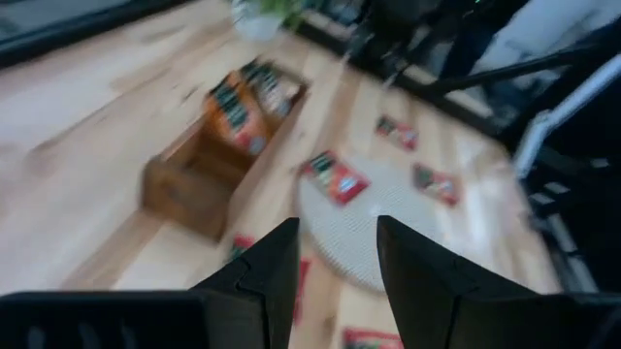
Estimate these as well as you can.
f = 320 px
Suppose the photo fades out column by column, beginning on the left. Is the wooden tray at pixel (195,202) gone before the middle of the picture?
yes

Compared with the left side of the image, does the right side show less or more of the wooden tray at pixel (195,202)?
less

